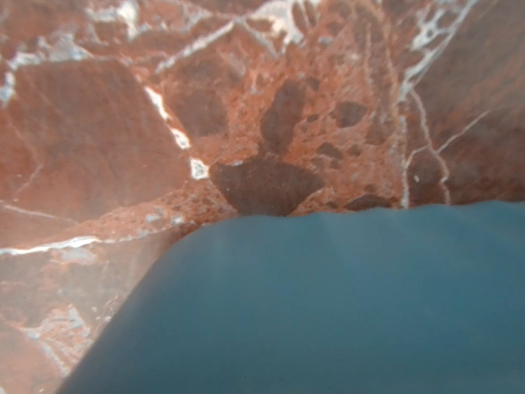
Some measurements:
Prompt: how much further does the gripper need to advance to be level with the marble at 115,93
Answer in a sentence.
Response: The remaining forward travel before the fingers are even with the marble at 115,93 is 0.6 in.

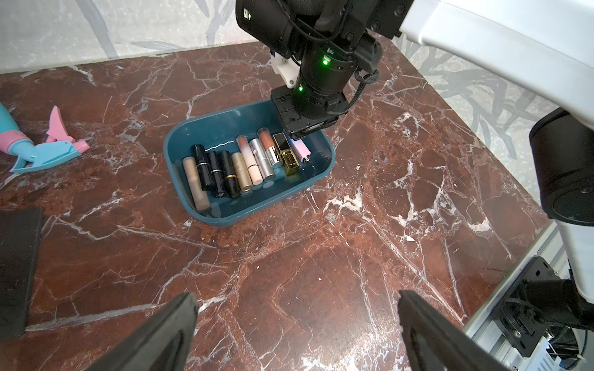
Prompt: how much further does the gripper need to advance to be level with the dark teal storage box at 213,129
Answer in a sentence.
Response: The remaining forward travel before the fingers are even with the dark teal storage box at 213,129 is 11.4 in.

